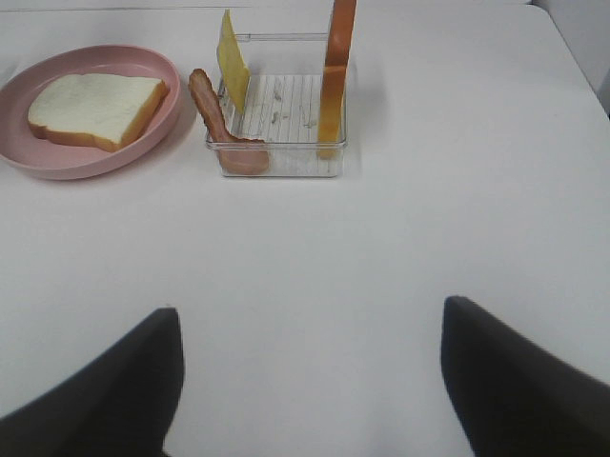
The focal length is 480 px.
[request] From where this photo was taken, how far away is the pink plate at 57,162 in cm? Round it. Say it as you would aloud.
[reply] forty-nine centimetres
[request] If you measured straight from the pink plate at 57,162 to the pinkish ham strip at 212,113 with a ruler, what would you get in cm? Round it. Say it as you would aloud.
[reply] eighteen centimetres
[request] Is the camera more than 30 centimetres away from pixel 575,112? Yes or no?
[reply] yes
[request] For pixel 554,368 and the pinkish ham strip at 212,113, whose distance to the camera is larger?
[reply] the pinkish ham strip at 212,113
